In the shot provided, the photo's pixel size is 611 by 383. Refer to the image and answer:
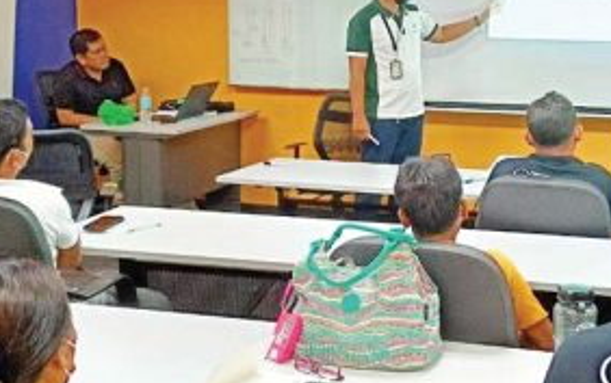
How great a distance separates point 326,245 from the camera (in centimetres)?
251

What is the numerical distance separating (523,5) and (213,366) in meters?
4.63

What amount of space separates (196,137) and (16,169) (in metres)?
3.53

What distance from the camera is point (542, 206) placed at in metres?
3.69

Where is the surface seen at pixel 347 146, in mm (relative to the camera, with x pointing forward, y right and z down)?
(6830, 263, -279)

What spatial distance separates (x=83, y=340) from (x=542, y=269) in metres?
1.31

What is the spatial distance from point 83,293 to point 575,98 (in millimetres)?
4101

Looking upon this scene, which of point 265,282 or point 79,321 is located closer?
point 79,321

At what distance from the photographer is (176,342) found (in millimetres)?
2680

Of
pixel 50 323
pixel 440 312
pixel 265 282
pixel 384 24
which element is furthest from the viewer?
pixel 384 24

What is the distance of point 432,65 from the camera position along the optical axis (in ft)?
22.7

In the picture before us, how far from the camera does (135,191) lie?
6.79m

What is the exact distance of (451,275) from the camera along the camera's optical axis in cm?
254

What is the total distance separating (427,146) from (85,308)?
4.36 m

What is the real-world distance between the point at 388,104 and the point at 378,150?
0.26 meters

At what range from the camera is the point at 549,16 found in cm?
654

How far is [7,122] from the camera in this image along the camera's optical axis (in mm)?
3382

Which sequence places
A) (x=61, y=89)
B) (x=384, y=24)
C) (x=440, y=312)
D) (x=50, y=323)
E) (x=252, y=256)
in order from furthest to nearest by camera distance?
1. (x=61, y=89)
2. (x=384, y=24)
3. (x=252, y=256)
4. (x=440, y=312)
5. (x=50, y=323)

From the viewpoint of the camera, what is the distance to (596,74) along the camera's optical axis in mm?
6475

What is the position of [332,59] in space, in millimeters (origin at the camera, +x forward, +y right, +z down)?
(7260, 183, -857)

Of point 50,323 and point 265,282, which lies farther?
point 265,282

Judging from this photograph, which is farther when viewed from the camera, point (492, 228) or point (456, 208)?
point (492, 228)

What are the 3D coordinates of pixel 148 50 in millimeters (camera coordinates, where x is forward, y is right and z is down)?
(7849, -1054, -961)
